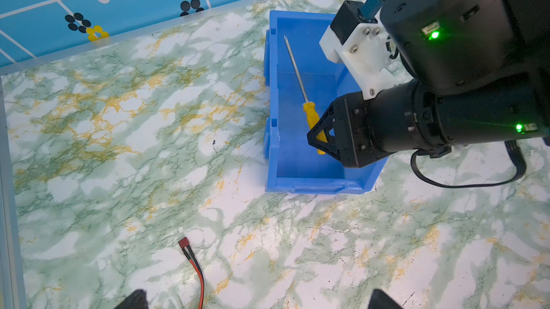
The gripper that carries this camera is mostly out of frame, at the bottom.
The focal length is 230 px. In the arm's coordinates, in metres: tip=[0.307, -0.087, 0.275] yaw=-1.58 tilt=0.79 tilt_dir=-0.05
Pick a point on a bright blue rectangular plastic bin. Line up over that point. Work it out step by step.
Bright blue rectangular plastic bin: at (300, 168)
Going straight down, the gripper lands at: (245, 266)
Offset right in the image ≈ 0.092 m
Offset up in the image ≈ 0.147 m
Image right, in the arm's axes = (cos(yaw), sin(yaw)) = (cos(-1.58), sin(-1.58)) = (-0.009, -1.000)
Image up, in the arm's axes = (-sin(yaw), cos(yaw)) = (1.000, -0.009)
Move = offset right × image right + offset up × image up = 0.092 × (-0.009, -1.000) + 0.147 × (1.000, -0.009) = (0.146, -0.093) m
New position = tip + move = (0.307, -0.087) + (0.146, -0.093) = (0.453, -0.180) m
Distance to move = √(0.146² + (-0.093)²) = 0.173 m
Already lined up (within 0.02 m)? 0.173 ≥ 0.02, so no
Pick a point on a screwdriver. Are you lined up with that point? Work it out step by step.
Screwdriver: at (308, 106)
Going straight down, the gripper lands at: (245, 266)
Offset right in the image ≈ 0.082 m
Offset up in the image ≈ 0.195 m
Image right, in the arm's axes = (cos(yaw), sin(yaw)) = (cos(-1.58), sin(-1.58)) = (-0.009, -1.000)
Image up, in the arm's axes = (-sin(yaw), cos(yaw)) = (1.000, -0.009)
Move = offset right × image right + offset up × image up = 0.082 × (-0.009, -1.000) + 0.195 × (1.000, -0.009) = (0.194, -0.084) m
New position = tip + move = (0.307, -0.087) + (0.194, -0.084) = (0.501, -0.171) m
Distance to move = √(0.194² + (-0.084)²) = 0.211 m
Lined up (within 0.02 m)? 0.211 ≥ 0.02, so no
